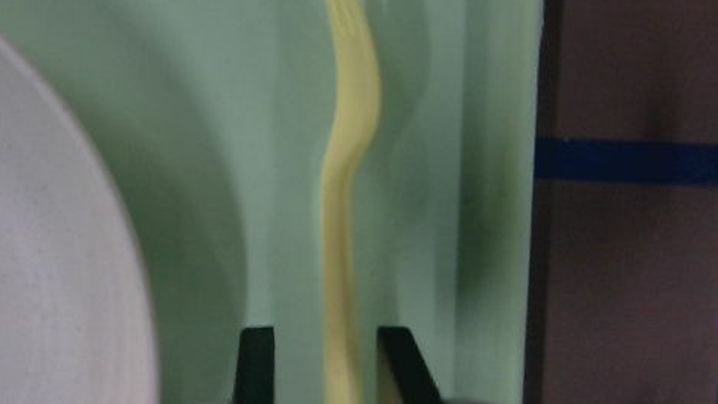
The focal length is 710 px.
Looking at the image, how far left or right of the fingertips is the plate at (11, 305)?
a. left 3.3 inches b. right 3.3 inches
a. left 3.3 inches
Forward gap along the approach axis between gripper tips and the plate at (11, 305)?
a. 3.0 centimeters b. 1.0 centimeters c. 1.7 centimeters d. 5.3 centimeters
a. 3.0 centimeters
